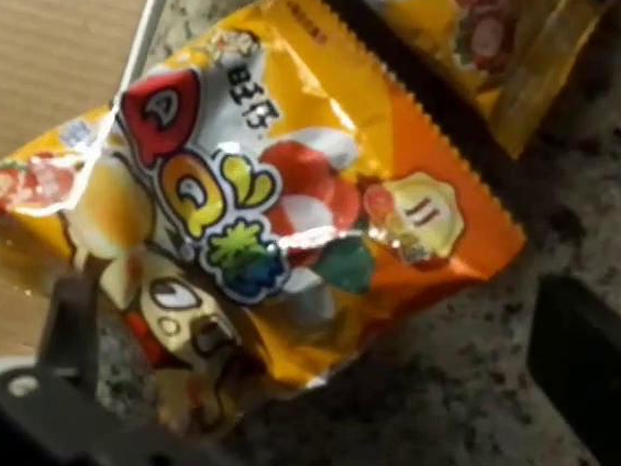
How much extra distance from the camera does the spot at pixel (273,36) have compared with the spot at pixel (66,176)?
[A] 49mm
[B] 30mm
[B]
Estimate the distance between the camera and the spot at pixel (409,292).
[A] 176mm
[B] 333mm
[A]
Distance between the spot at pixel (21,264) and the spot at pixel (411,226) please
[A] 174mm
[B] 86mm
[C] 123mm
[B]
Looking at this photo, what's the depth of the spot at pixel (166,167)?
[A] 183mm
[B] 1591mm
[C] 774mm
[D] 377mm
[A]
